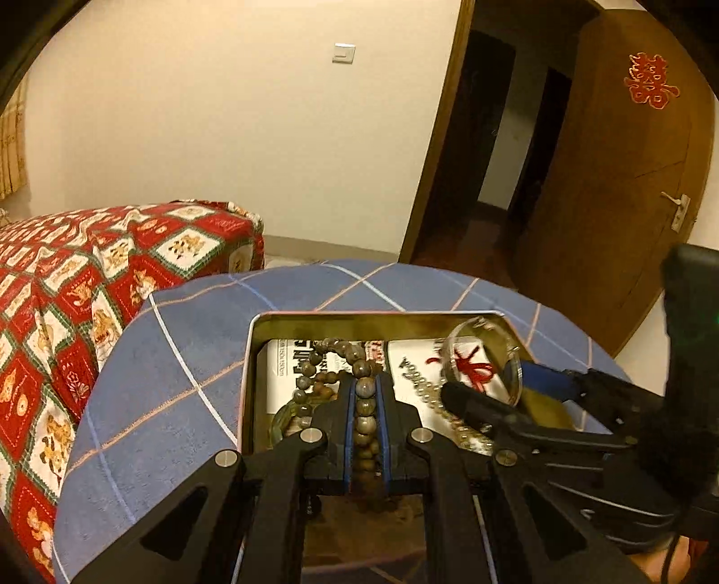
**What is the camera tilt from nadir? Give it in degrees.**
53

